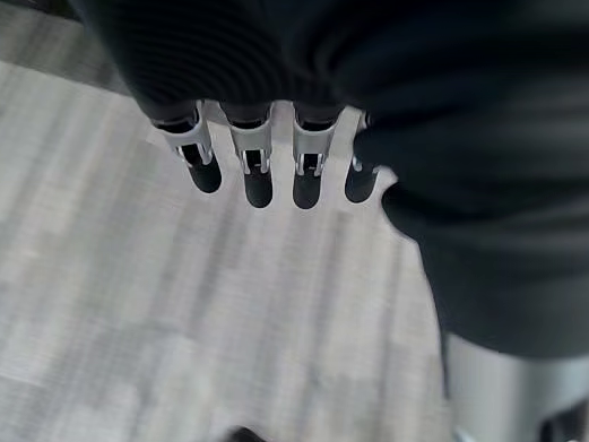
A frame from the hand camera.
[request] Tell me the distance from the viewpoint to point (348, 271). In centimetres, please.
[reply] 58.0
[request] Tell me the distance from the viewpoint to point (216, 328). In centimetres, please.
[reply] 52.8
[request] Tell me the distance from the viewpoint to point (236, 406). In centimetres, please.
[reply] 49.2
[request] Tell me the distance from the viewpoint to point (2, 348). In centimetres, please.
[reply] 49.4
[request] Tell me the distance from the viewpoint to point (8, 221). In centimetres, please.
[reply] 55.5
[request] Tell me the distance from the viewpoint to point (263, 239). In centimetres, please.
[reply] 58.4
